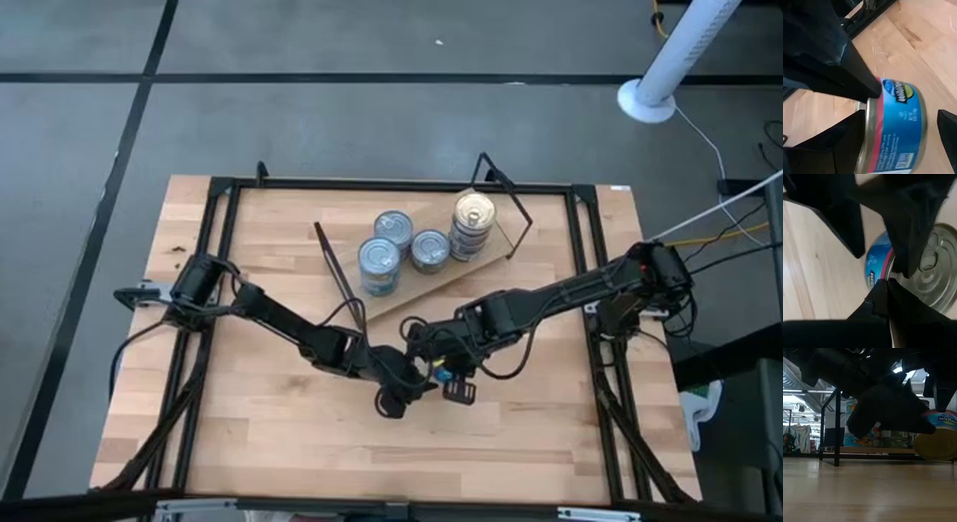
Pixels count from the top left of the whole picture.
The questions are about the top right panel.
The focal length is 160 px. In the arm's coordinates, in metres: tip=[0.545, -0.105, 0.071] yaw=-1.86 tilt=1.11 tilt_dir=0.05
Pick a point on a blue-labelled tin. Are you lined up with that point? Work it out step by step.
Blue-labelled tin: pixel (899, 120)
Spot straight below the gripper: (903, 115)
Gap right in the picture: about 0.004 m
Gap up in the picture: about -0.008 m
Picture right, in the arm's axes = (cos(yaw), sin(yaw)) = (cos(-1.86), sin(-1.86)) = (-0.285, -0.958)
Picture up, in the arm's axes = (-sin(yaw), cos(yaw)) = (0.958, -0.285)
Move = gap right * picture right + gap up * picture up = 0.004 * (-0.285, -0.958) + (-0.008) * (0.958, -0.285) = (-0.009, -0.002) m
Target = tip + move = (0.545, -0.105) + (-0.009, -0.002) = (0.536, -0.107) m
Distance to move = sqrt((-0.009)^2 + (-0.002)^2) = 0.009 m
Lined up (within 0.02 m)? 0.009 < 0.02, so yes
